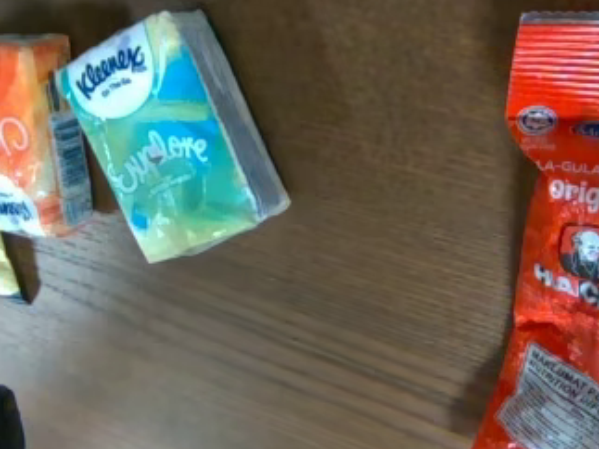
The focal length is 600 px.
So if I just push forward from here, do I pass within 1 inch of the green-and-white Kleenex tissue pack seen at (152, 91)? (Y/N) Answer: N
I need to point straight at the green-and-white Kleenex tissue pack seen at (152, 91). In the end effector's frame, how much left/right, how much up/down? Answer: 50 millimeters to the left and 23 millimeters up
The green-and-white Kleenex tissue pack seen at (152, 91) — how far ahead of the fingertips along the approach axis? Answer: ~114 millimeters
